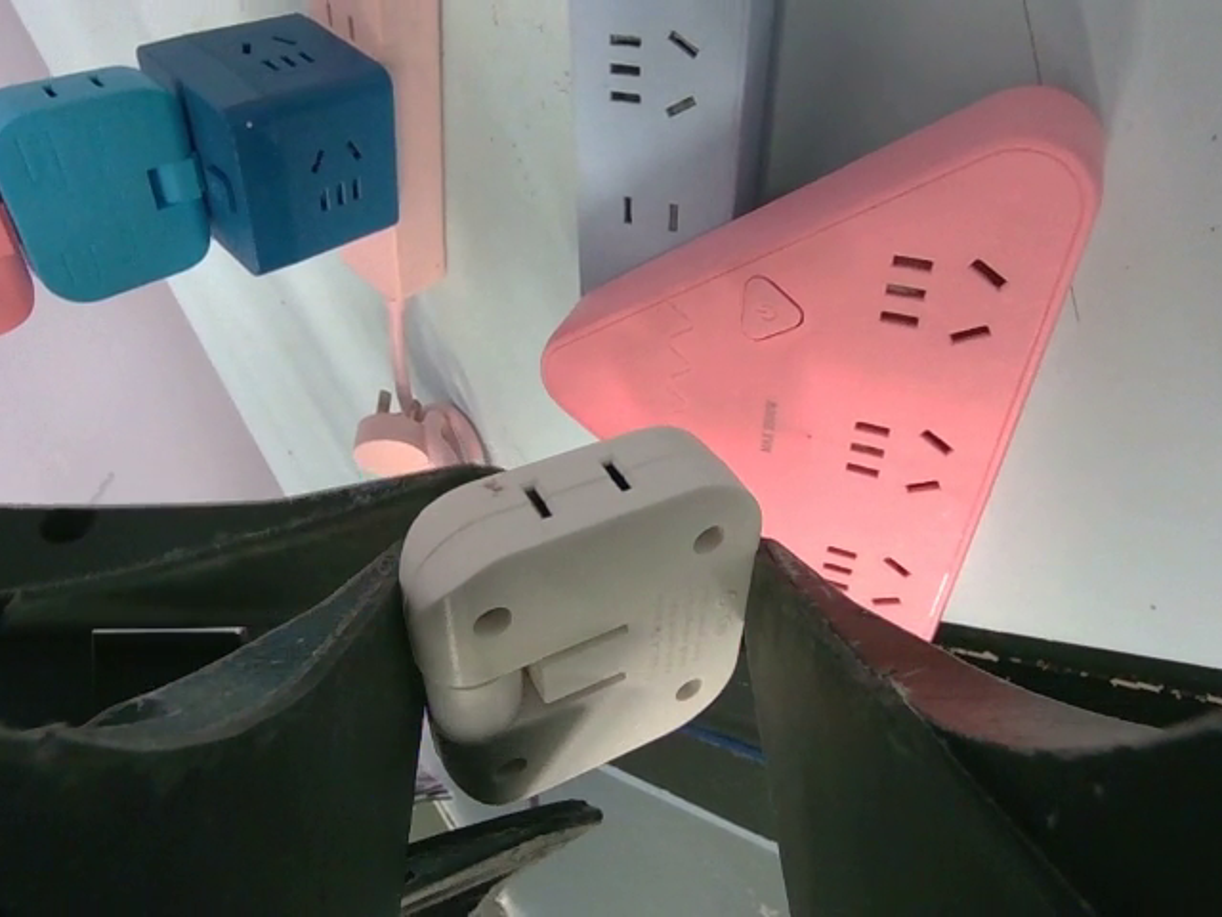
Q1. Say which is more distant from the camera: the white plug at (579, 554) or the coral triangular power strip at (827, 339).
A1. The coral triangular power strip

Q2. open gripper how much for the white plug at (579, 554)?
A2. Approximately 2.1 inches

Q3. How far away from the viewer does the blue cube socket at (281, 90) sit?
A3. Approximately 9.9 inches

